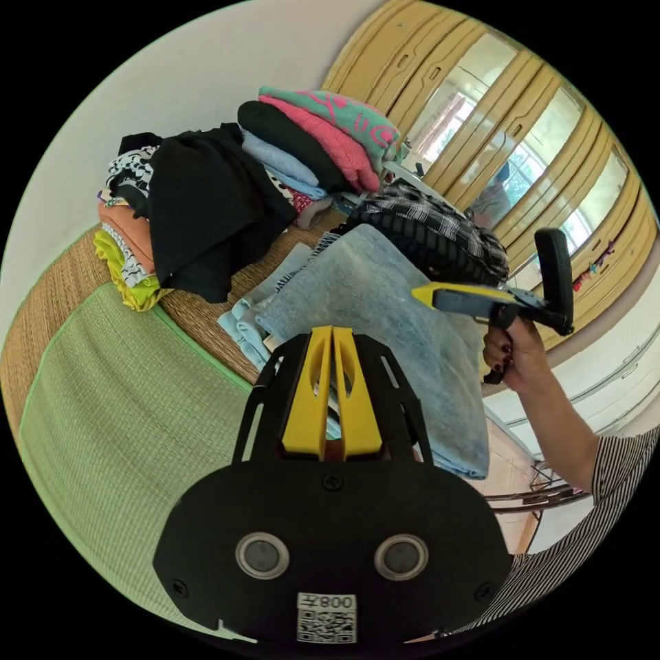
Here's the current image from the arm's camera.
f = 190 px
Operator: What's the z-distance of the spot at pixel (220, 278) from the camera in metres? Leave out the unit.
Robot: 0.193
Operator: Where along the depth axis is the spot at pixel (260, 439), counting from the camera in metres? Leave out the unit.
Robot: 0.062
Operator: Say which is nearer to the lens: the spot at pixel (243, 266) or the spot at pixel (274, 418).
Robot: spot at pixel (274, 418)
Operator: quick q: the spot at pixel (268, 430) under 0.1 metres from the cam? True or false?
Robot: true
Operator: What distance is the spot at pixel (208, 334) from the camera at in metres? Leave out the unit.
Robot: 0.244
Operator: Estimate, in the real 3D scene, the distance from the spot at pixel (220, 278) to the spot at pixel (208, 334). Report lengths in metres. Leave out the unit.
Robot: 0.096
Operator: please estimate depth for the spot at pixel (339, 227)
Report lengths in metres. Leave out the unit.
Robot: 0.470
